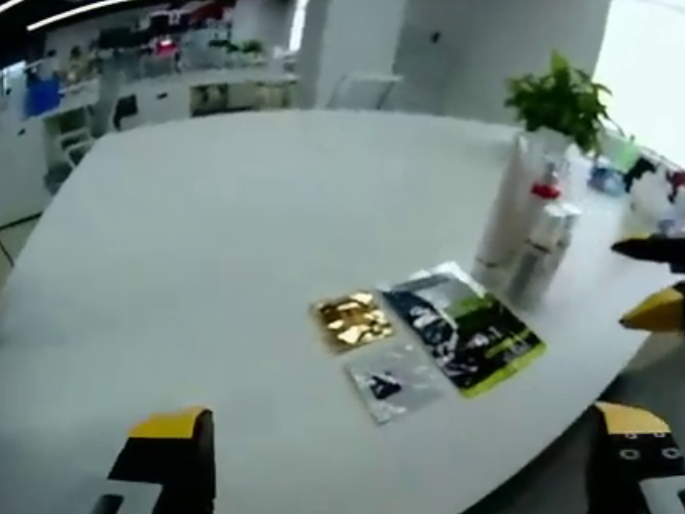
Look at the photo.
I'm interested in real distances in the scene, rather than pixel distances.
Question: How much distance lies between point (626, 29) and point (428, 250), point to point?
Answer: Approximately 248.8 centimetres.

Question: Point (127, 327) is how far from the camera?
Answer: Approximately 28.2 centimetres.

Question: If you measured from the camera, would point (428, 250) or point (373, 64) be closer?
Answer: Point (428, 250).

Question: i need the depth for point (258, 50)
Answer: Approximately 427.8 centimetres.

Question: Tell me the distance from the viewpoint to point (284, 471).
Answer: Approximately 19.5 centimetres.

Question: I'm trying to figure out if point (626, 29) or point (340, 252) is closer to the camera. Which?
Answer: Point (340, 252).

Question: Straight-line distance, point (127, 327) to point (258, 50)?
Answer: Approximately 519.1 centimetres.

